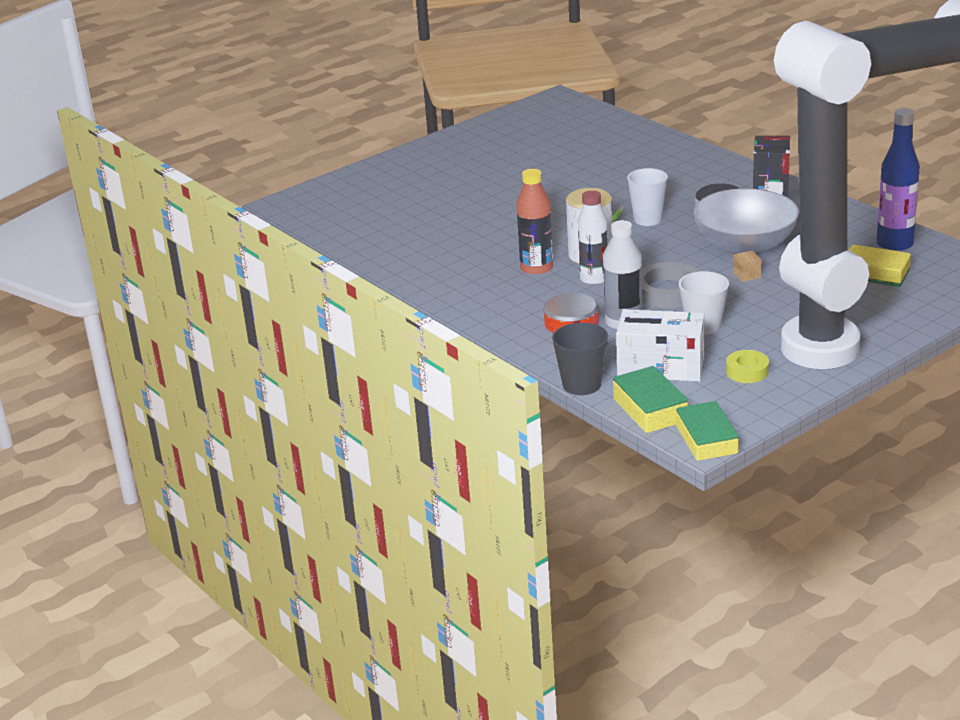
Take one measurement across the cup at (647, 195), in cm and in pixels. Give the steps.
Real size ~ 10.0 cm
Edges: (647, 168), (647, 225)
Size in pixels = 225 - 168 = 57 px
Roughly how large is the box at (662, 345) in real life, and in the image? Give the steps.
Real size ~ 12.3 cm
Edges: (617, 343), (703, 347)
Size in pixels = sqrt((703 - 617)**2 + (347 - 343)**2) = 86 px
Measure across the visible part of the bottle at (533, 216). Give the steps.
Real size ~ 17.6 cm
Edges: (531, 169), (537, 273)
Size in pixels = sqrt((537 - 531)**2 + (273 - 169)**2) = 104 px
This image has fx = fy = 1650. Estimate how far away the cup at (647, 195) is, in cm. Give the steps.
Depth = focal length * real size / size in pixels = 1650 * 10.0 / 57 = 289.5 cm
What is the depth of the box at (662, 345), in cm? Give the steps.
Depth = focal length * real size / size in pixels = 1650 * 12.3 / 86 = 236.0 cm
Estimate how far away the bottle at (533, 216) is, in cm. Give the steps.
Depth = focal length * real size / size in pixels = 1650 * 17.6 / 104 = 279.2 cm
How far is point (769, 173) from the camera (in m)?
2.775
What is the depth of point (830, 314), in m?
2.381
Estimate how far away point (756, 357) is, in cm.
241.1
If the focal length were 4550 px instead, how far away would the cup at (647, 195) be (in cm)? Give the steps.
Depth = focal length * real size / size in pixels = 4550 * 10.0 / 57 = 798.2 cm
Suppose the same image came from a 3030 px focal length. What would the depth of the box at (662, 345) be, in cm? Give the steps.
Depth = focal length * real size / size in pixels = 3030 * 12.3 / 86 = 433.4 cm
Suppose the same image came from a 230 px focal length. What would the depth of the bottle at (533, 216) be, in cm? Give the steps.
Depth = focal length * real size / size in pixels = 230 * 17.6 / 104 = 38.9 cm
